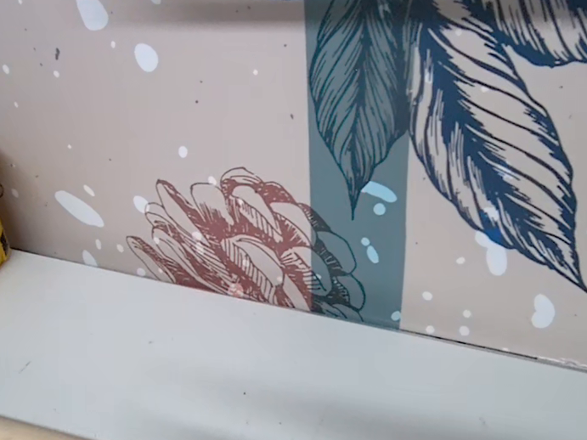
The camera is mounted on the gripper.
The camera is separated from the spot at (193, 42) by 0.502m.
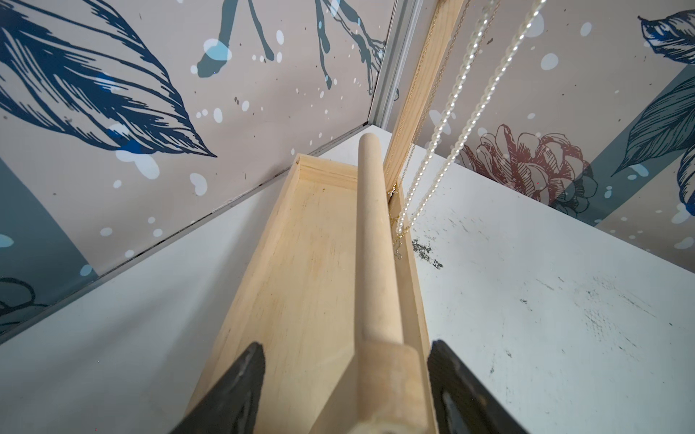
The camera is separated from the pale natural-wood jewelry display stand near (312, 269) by 0.254m.
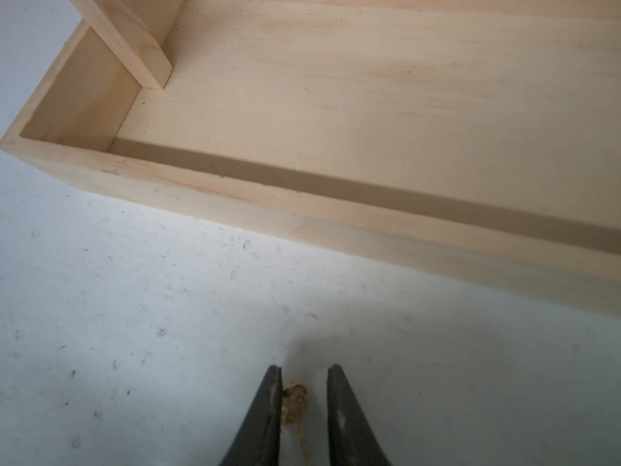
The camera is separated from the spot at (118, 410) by 0.105m.
